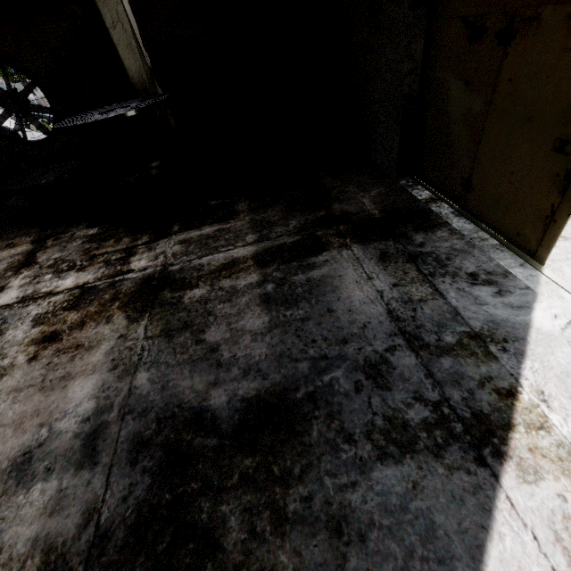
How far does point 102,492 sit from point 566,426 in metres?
3.41

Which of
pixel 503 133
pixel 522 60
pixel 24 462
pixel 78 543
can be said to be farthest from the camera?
pixel 503 133

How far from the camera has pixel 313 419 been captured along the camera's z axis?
7.55 feet

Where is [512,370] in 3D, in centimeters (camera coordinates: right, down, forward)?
(184, 69, 231)

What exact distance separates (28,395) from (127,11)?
22.3 ft

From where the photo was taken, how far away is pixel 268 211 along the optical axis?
5086mm

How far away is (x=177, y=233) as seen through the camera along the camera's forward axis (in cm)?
507

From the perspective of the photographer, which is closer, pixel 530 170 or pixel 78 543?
pixel 78 543

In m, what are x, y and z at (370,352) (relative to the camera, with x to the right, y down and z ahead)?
(0.79, 0.63, 2.65)

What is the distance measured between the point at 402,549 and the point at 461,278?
250 cm

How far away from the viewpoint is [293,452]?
2.15 m

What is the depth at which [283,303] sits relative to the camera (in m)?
3.32

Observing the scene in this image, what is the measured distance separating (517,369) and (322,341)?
1.60 metres

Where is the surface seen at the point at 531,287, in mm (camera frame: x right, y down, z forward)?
(2472, 22, 2871)

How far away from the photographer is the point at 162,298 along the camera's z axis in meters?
3.79

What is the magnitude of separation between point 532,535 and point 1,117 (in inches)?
535

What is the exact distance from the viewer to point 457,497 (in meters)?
1.80

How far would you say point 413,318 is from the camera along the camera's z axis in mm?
2846

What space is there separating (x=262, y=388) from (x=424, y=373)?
140 centimetres

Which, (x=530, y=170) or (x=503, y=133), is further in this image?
(x=503, y=133)

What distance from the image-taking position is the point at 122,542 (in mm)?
1931

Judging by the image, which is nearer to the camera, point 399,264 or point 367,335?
point 367,335

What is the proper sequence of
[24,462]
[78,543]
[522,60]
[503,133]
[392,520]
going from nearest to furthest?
[392,520] < [78,543] < [24,462] < [522,60] < [503,133]
